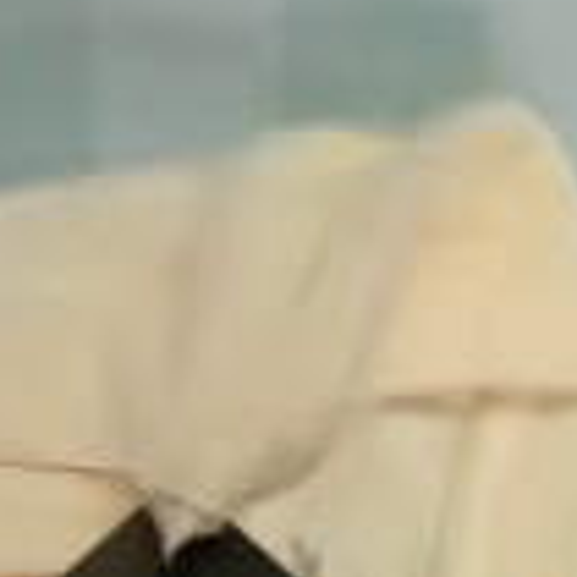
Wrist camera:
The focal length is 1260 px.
What is the distance between the camera and the point at 222,85?
26.0 cm.

How far does the point at 68,90 lie from the point of view of this shot?
Roughly 26.4 cm from the viewpoint.

What's the distance to the point at 222,546 from the camera position?
17.3 cm.

I want to know how far the point at 376,101 is from the camera.
About 25.7 cm.

camera to the point at 563,101 distance pls
It's about 25.3 cm away.

What distance is the point at 425,96 from the camera at?
Depth: 25.6 cm.

What's the distance to the point at 332,30 from the camera position?
I'd say 25.6 cm.

